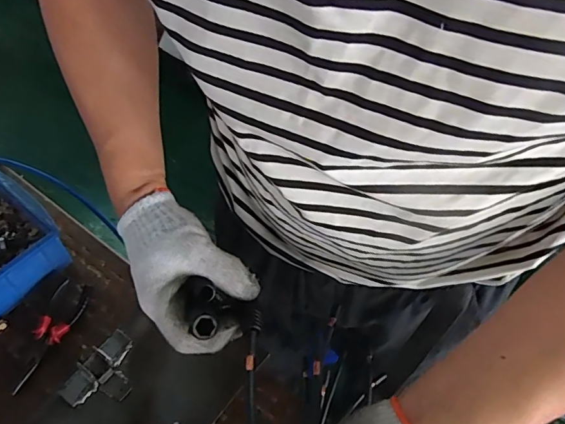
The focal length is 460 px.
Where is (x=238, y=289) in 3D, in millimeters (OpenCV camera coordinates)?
(-37, 63, 367)

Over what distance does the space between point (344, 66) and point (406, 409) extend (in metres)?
0.237

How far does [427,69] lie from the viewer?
220 millimetres

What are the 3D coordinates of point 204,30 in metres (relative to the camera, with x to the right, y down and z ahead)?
(-0.044, -0.099, 0.256)

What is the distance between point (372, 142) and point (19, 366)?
53.9cm

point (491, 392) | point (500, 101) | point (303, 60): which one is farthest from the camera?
point (491, 392)

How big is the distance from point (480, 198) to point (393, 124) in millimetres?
82

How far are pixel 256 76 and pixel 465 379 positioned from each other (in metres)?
0.241

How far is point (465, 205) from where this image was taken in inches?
11.26

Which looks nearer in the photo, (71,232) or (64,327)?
(64,327)

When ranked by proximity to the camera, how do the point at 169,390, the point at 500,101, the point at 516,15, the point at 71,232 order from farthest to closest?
the point at 71,232, the point at 169,390, the point at 500,101, the point at 516,15

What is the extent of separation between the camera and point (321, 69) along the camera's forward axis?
24.1 centimetres

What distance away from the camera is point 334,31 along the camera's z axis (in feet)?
0.725

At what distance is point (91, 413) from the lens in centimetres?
51.6

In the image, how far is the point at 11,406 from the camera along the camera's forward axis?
524mm

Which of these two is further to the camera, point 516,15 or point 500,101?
point 500,101

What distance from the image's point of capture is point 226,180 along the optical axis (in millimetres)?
452

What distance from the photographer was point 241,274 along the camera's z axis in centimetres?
37.0

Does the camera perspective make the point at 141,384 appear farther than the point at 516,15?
Yes

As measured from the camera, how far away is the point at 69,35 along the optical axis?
38.2cm

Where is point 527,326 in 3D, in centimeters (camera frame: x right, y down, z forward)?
(16.2, 7.6, 31.4)

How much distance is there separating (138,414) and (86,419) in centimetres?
6.0

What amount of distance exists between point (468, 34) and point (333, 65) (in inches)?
2.46
